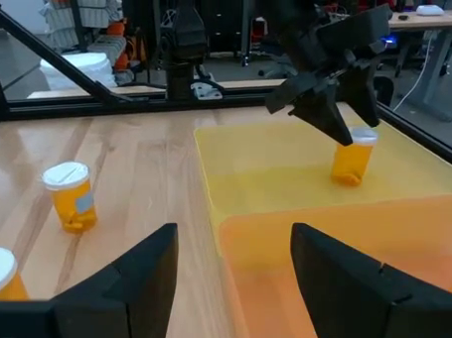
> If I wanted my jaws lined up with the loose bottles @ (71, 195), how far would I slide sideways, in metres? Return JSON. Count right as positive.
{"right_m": -0.14}
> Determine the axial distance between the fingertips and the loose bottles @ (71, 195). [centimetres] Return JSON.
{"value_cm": 20}
